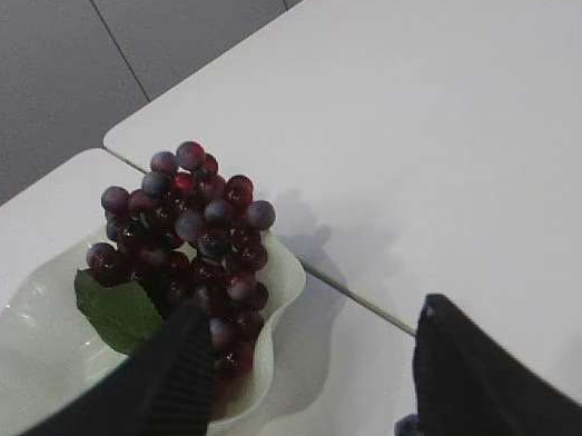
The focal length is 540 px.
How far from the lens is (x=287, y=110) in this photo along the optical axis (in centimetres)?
57.9

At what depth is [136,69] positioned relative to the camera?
1.06 m

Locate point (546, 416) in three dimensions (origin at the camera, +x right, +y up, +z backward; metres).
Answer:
(0.034, -0.026, -0.073)

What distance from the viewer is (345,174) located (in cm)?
46.5

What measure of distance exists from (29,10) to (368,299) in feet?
2.71

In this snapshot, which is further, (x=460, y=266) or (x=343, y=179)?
(x=343, y=179)

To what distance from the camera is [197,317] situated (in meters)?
0.11

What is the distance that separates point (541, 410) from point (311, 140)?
18.02 inches

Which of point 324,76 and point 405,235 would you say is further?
point 324,76

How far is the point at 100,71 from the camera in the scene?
3.331ft

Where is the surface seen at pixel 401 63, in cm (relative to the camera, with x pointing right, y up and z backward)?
(11.7, 16.3, -57.0)

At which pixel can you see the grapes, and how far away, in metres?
(191, 230), 0.334 metres

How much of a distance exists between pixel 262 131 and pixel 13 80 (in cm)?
58.2

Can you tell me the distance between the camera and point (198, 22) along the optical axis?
3.641 feet

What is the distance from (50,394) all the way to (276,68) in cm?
43.9

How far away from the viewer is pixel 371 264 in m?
0.38

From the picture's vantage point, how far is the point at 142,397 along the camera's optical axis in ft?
0.27
